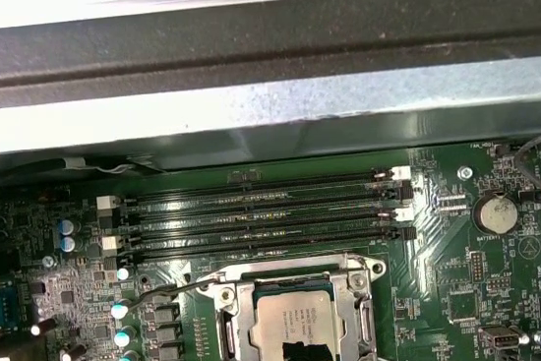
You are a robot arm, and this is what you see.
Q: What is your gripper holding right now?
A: Nothing that I can see.
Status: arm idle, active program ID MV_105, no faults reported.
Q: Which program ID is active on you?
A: MV_105
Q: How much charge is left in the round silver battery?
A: Can't tell from the photo.
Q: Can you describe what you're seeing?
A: I see a green computer motherboard with a processor in its socket, a row of long memory slots and a round silver battery, below a wide metal bar across the top.
Q: Across, is the coin battery seen at (x=494, y=211) bigger than 3.9 centimetres?
A: No.
